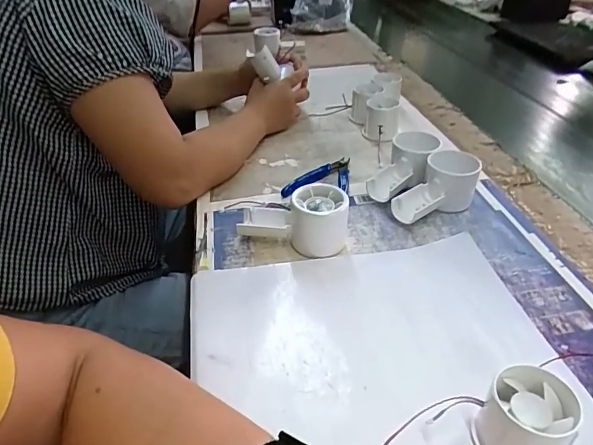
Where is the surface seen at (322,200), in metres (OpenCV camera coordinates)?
(0.027, -0.023, 0.461)

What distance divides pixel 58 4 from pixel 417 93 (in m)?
0.608

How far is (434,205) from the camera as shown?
50.1 cm

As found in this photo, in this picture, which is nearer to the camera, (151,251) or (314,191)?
(314,191)

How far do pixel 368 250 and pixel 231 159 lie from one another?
235mm

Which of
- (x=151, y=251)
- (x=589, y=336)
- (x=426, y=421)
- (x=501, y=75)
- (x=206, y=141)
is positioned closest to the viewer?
(x=426, y=421)

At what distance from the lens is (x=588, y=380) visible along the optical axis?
34.1 cm

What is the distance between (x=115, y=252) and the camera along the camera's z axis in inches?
24.69

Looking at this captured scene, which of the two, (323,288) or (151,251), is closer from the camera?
(323,288)

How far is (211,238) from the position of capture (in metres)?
0.490

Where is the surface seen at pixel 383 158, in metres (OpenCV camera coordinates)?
(0.123, -0.091, 0.628)

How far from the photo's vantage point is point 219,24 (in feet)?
3.735

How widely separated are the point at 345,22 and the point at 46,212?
0.942 m

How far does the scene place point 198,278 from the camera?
43.6 centimetres

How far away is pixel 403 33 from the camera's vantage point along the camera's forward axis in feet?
7.473

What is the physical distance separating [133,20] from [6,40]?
0.127 meters

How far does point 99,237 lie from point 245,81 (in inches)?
13.06

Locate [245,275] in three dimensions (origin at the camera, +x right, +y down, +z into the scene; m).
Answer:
(-0.050, 0.051, 0.435)

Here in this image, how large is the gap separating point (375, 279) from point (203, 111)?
47.9cm

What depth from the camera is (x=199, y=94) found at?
739mm

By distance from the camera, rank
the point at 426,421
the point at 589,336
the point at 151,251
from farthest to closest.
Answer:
the point at 151,251 → the point at 589,336 → the point at 426,421

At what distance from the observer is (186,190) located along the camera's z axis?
0.517 metres

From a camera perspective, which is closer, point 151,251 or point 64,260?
point 64,260
